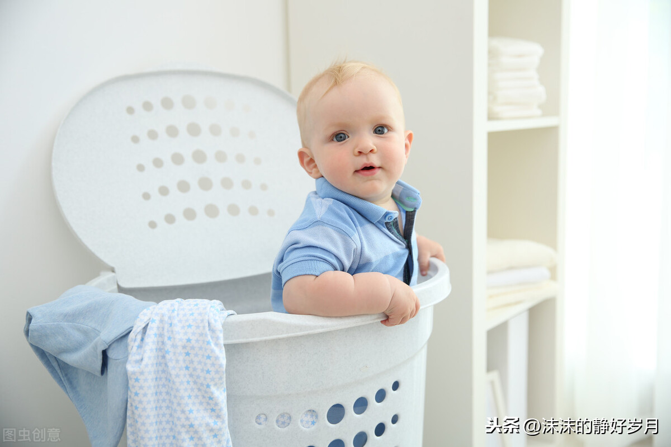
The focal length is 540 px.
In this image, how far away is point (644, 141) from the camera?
1166 millimetres

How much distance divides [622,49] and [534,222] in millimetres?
406

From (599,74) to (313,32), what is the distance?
0.63 metres

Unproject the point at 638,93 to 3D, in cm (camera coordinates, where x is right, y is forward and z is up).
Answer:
(65, 116, 28)

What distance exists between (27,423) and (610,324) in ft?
3.87

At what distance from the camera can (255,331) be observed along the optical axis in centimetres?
55

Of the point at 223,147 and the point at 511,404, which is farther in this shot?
the point at 511,404

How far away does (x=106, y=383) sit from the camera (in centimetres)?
60

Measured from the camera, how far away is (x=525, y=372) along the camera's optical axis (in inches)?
48.4

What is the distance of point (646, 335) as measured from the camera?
1.25 metres

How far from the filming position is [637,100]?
1.16 metres

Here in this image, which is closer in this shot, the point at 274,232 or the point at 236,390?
the point at 236,390

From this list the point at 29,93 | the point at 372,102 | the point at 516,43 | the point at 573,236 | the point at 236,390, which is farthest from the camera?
the point at 573,236

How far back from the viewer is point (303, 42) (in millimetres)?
1172

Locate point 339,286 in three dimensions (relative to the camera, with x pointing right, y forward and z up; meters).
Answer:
(0.00, 0.59, -0.07)

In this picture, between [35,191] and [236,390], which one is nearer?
[236,390]

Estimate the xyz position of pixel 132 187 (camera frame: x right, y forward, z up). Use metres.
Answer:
(-0.34, 0.91, 0.06)

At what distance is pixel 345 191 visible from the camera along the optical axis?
2.36 ft

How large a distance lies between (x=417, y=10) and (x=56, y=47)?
0.63 metres

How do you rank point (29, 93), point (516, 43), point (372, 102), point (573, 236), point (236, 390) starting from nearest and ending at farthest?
1. point (236, 390)
2. point (372, 102)
3. point (29, 93)
4. point (516, 43)
5. point (573, 236)

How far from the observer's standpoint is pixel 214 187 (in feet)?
3.24

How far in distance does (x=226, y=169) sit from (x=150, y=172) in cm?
13

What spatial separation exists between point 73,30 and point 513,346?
1062 millimetres
